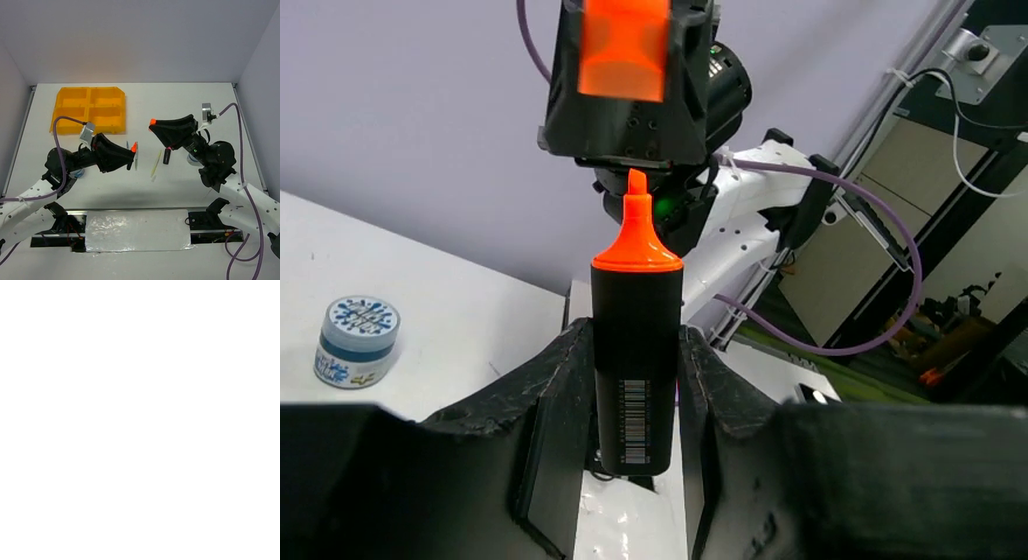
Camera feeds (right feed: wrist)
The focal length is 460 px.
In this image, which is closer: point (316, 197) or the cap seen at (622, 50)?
cap seen at (622, 50)
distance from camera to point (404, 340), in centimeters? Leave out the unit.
53.4
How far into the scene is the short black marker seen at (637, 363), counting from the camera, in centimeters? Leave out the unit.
14.0
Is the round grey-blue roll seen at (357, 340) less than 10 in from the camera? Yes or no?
no
